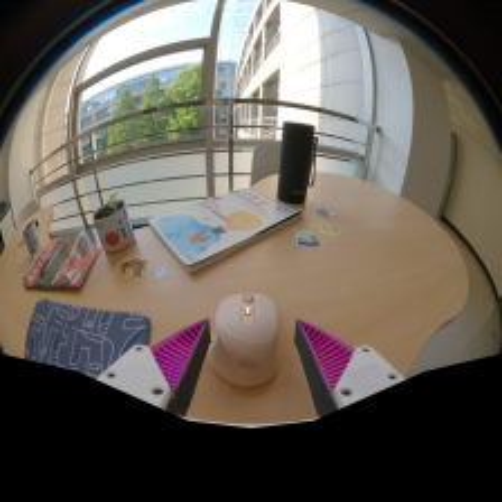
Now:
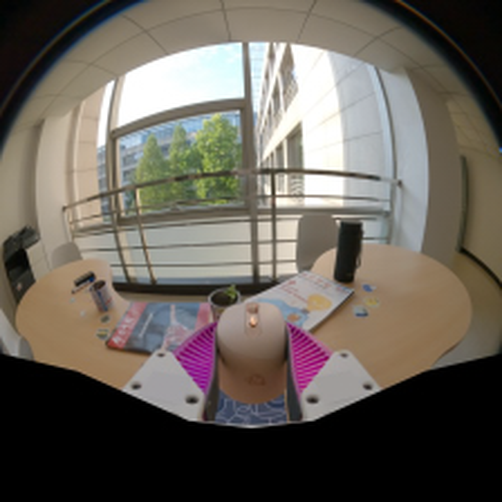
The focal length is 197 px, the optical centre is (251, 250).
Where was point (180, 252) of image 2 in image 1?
[133, 191]
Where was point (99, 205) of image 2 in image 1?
[60, 157]
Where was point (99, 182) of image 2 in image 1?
[62, 136]
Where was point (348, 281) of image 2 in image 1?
[296, 202]
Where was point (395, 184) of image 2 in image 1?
[373, 130]
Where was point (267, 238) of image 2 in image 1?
[224, 171]
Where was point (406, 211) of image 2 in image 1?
[384, 159]
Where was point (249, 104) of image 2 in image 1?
[214, 42]
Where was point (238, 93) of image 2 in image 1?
[205, 33]
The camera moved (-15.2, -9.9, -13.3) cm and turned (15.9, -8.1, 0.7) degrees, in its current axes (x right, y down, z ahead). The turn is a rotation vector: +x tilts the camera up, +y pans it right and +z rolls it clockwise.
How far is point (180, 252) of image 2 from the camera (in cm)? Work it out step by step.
Same point in image 1: (133, 191)
Lens distortion: too large to triangulate
Depth by eye ≈ 190.2 cm
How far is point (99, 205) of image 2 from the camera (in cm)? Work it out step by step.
Same point in image 1: (60, 157)
Lens distortion: too large to triangulate
Depth by eye ≈ 176.1 cm
